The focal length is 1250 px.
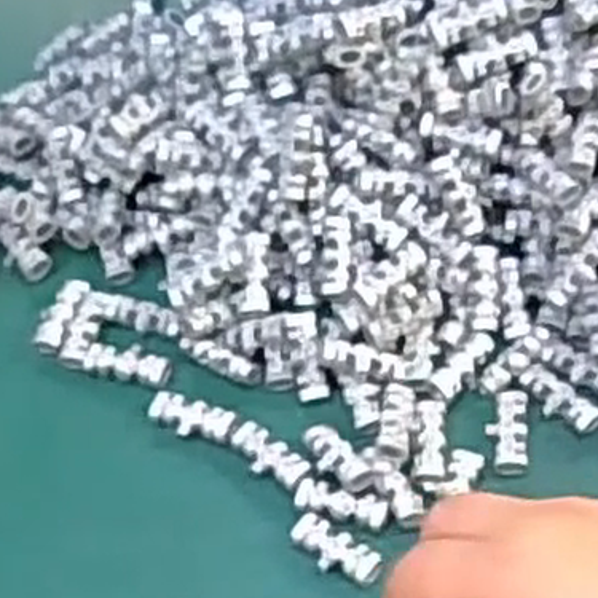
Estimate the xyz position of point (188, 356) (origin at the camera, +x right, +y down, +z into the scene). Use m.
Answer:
(-0.038, 0.020, 0.441)

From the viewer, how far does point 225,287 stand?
0.444m

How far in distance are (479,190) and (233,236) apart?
0.089 m

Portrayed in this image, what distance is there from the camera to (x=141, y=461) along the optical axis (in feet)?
1.379

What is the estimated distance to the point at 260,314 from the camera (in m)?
0.436

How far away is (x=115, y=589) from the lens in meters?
0.393

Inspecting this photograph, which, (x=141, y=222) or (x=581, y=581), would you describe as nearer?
(x=581, y=581)

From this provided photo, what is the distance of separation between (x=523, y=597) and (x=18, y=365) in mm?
232

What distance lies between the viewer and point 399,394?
1.365 ft

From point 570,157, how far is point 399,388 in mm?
102

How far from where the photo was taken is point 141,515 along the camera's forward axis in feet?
1.339

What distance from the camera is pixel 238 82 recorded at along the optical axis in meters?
0.473

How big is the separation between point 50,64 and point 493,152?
20.6 cm

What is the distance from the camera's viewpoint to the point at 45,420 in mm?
437

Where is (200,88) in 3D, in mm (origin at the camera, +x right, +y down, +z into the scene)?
(-37, -79, 475)

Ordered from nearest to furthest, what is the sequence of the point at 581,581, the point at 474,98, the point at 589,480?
the point at 581,581
the point at 589,480
the point at 474,98

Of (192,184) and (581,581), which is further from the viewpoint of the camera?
(192,184)

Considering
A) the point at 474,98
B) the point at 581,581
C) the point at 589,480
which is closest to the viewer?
the point at 581,581

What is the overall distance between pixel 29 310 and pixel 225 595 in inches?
5.72

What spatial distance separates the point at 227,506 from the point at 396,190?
0.126 meters

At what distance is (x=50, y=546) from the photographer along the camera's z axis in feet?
1.334

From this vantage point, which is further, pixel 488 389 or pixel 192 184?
pixel 192 184

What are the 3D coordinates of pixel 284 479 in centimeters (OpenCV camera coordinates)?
(-0.4, 5.8, 40.4)
